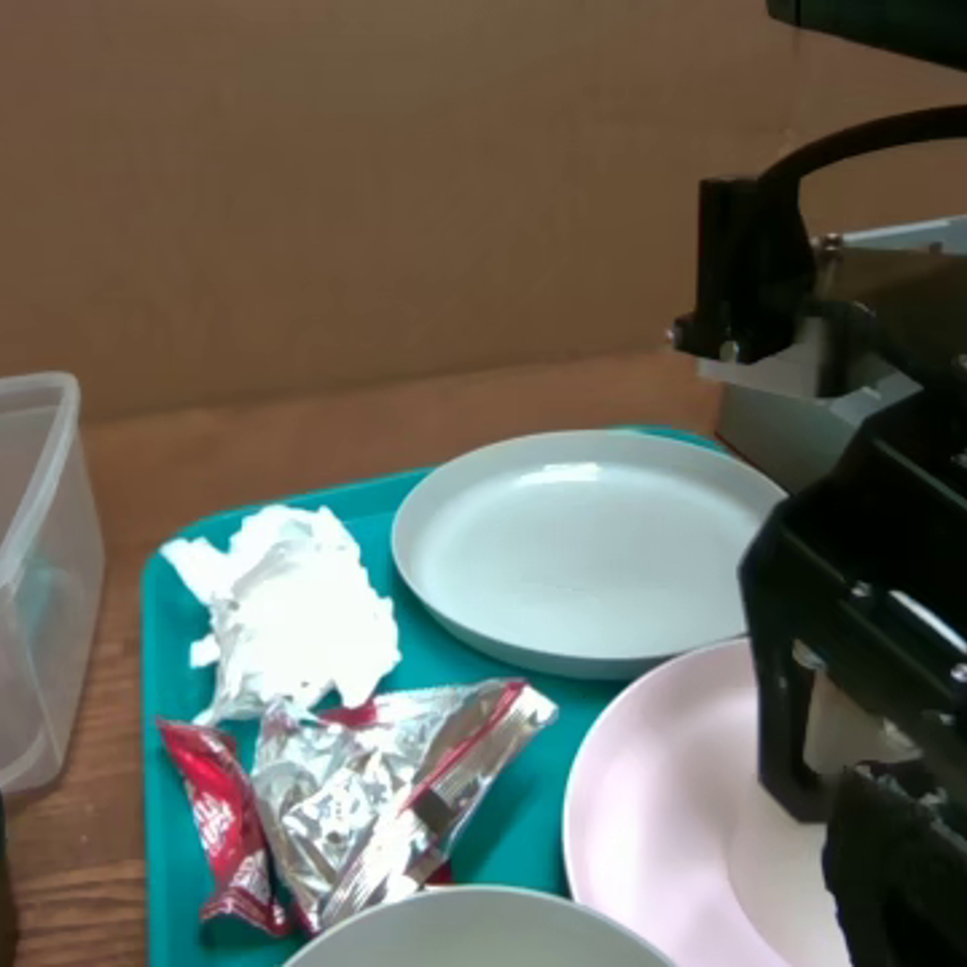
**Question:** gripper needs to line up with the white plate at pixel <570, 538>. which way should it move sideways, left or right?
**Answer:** right

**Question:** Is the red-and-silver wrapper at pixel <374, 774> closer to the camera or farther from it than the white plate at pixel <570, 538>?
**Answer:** closer

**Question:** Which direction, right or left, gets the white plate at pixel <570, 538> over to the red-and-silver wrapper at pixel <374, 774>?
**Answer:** left

